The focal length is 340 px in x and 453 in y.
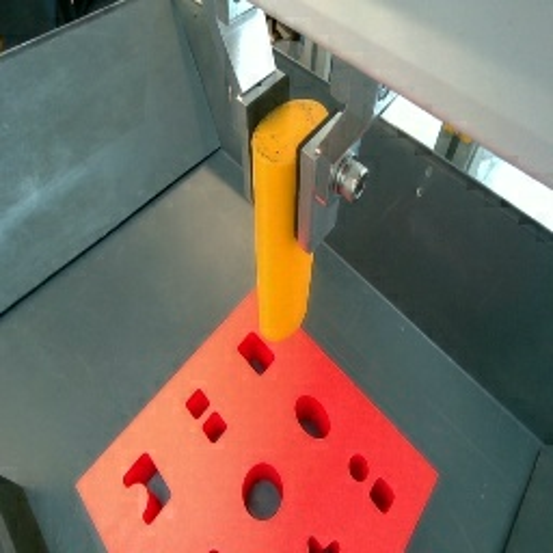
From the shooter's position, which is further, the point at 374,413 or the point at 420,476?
the point at 374,413

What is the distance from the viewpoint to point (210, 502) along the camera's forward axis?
289mm

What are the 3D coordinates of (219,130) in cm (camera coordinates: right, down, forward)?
(-8.7, -18.7, 57.4)

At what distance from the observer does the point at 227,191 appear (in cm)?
53.5

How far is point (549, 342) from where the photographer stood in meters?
0.325

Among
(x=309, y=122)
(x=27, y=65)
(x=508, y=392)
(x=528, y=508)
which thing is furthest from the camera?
(x=27, y=65)

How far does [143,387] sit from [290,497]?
195mm

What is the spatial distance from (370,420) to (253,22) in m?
0.285

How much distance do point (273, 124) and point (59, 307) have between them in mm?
416

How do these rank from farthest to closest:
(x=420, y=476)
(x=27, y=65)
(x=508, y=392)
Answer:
(x=27, y=65) → (x=508, y=392) → (x=420, y=476)

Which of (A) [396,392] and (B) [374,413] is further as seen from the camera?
(A) [396,392]

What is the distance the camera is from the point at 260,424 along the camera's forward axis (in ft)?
1.051

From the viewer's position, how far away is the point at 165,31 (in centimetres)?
52.1

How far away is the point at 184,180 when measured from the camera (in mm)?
545

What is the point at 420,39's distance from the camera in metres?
0.065

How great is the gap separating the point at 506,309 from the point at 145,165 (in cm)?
49.0

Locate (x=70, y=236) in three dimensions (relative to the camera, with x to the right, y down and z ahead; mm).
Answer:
(-275, -41, 460)

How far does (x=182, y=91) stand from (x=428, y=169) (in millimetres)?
388

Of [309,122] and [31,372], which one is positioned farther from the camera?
[31,372]

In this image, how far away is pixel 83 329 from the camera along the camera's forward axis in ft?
1.375

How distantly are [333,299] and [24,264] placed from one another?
0.403m

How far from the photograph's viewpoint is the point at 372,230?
42.7cm

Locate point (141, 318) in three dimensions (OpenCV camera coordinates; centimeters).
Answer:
(-16.4, 4.0, 42.8)
